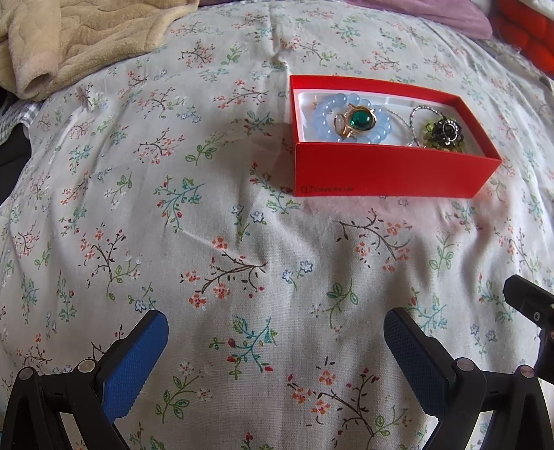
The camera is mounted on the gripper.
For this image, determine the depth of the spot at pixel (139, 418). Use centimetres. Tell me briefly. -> Close to 12.3 cm.
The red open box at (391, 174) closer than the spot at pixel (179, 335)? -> no
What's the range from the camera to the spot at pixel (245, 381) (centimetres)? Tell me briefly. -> The camera is 13.9 cm from the spot at pixel (245, 381).
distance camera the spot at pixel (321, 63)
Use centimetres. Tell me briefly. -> Depth: 28.9 cm.
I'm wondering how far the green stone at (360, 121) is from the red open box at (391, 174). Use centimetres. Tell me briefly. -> Looks like 4.9 cm.
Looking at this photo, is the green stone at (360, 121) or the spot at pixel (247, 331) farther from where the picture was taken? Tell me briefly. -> That's the green stone at (360, 121).
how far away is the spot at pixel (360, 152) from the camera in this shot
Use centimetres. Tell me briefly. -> Maybe 16.0 cm.
